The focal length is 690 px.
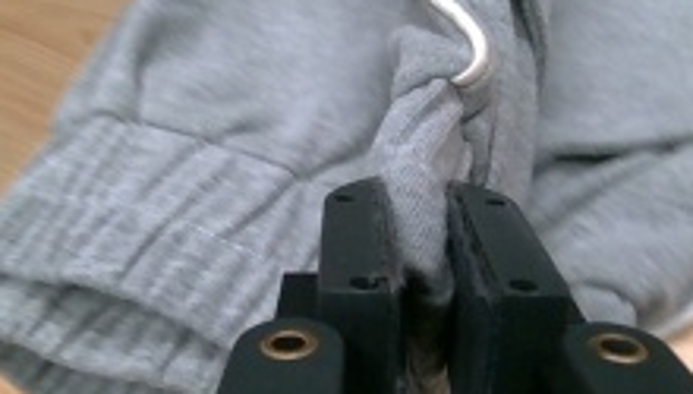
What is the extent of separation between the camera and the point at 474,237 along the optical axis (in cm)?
9.0

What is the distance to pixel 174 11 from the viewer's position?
0.225 metres

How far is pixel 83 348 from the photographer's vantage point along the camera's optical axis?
137 millimetres

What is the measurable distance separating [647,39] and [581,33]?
17mm

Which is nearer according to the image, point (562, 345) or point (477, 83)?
point (562, 345)

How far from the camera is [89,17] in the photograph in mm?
273

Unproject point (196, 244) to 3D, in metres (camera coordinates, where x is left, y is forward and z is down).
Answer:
(0.031, 0.142, 0.010)

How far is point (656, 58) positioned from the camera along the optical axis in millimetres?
172

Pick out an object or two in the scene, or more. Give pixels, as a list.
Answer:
- ribbed cuff (102, 297)

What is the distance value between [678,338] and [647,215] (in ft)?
0.080

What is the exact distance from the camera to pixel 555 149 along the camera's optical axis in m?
0.157

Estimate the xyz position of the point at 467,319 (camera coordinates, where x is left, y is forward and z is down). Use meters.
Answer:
(-0.015, 0.085, 0.015)

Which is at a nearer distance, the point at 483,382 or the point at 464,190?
the point at 483,382

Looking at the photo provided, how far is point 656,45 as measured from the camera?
0.574 feet

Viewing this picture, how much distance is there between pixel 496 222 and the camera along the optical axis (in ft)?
0.303

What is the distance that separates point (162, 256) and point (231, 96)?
0.072m

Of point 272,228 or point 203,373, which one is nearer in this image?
point 203,373
